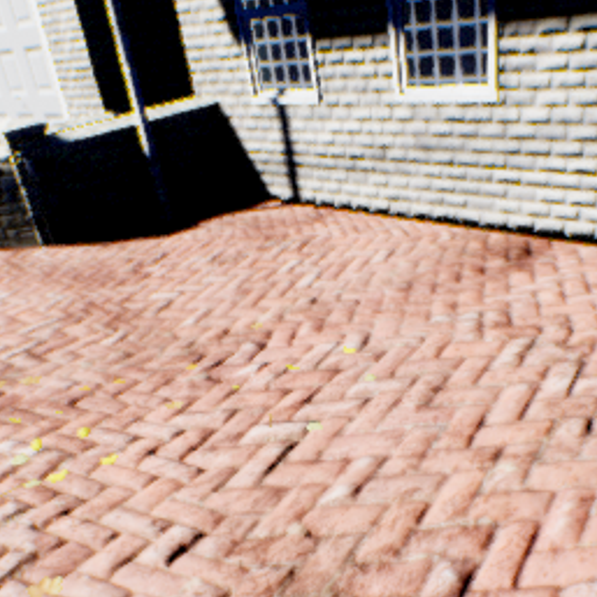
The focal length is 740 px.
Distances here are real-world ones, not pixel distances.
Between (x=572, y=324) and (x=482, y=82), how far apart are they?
104 inches

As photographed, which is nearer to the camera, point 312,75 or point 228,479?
point 228,479

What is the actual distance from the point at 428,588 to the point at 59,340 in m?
3.55

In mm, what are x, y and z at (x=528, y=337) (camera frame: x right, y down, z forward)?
(1379, 258, 4446)

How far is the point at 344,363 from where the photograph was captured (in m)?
4.45

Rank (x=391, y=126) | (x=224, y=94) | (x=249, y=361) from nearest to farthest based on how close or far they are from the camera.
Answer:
(x=249, y=361)
(x=391, y=126)
(x=224, y=94)

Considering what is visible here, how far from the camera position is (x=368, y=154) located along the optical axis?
7246mm

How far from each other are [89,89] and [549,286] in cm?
777

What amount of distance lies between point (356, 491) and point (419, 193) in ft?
13.7

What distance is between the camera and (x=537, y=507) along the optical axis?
9.68 ft

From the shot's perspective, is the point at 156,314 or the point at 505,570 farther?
the point at 156,314

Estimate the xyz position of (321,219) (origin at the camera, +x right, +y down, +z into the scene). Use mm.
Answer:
(235, -721, 7572)

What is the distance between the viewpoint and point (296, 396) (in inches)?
163

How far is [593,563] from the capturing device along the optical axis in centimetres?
261

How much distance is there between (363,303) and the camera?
533 cm

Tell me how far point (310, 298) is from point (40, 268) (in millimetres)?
2842

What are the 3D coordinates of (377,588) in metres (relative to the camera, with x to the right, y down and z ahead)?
(0.30, 1.09, 2.63)

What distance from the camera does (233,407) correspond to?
4.11 m

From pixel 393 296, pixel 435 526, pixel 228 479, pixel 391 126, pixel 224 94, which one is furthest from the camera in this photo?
pixel 224 94

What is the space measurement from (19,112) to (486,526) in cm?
1212

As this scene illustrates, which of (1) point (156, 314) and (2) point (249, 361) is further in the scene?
(1) point (156, 314)

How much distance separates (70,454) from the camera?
12.5ft

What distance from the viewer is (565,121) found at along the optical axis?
18.5 feet
